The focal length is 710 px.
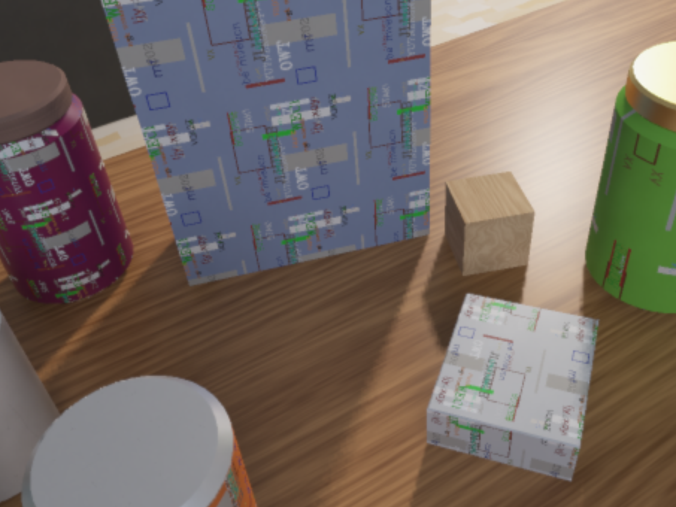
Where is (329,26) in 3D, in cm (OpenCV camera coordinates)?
(-0.5, -11.7, 36.8)

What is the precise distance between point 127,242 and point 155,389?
0.798 ft

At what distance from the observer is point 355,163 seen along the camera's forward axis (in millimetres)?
427

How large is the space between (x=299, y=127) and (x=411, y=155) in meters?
0.074

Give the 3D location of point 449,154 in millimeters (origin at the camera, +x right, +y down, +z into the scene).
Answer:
(87, -77, 548)

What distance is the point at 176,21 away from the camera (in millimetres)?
350

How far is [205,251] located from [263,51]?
5.30 inches

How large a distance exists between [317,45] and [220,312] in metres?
0.171

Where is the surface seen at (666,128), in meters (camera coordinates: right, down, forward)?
(0.159, -0.060, 0.339)

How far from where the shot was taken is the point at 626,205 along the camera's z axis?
37.6 cm

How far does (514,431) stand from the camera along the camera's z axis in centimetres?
32.7

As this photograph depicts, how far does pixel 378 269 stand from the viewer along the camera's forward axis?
458mm

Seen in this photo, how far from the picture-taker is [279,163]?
415 millimetres

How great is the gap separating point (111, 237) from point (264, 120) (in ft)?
0.426

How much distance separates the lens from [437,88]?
2.048ft

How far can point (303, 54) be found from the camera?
37.5cm

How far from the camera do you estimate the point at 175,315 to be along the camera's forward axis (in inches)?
17.41
